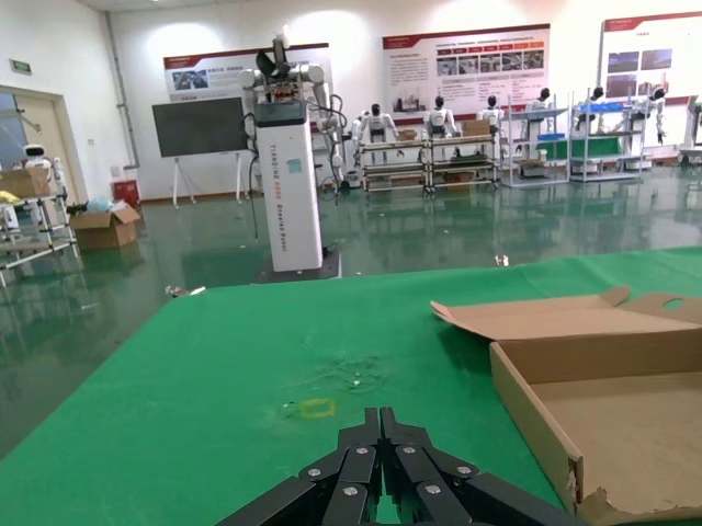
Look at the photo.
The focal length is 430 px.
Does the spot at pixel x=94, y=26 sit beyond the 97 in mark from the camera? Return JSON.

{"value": true}

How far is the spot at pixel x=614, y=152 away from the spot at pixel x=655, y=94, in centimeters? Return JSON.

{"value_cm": 129.3}

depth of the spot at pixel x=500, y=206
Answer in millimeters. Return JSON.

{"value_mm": 4649}

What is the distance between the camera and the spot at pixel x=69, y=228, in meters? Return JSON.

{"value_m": 4.599}

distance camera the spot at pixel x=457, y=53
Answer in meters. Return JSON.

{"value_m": 6.144}

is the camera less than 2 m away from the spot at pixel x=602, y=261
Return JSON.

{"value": true}

